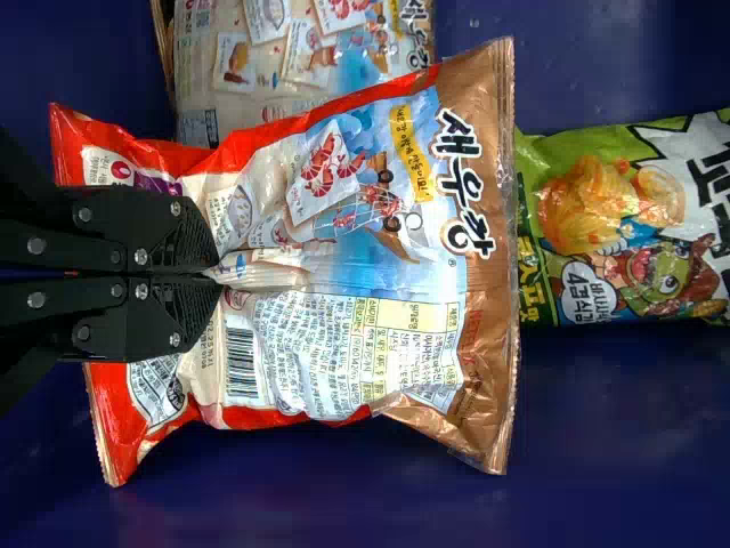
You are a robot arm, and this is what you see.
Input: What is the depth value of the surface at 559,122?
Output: 259 mm
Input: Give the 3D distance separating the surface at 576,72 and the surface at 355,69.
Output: 139 mm
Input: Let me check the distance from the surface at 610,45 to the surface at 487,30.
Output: 70 mm
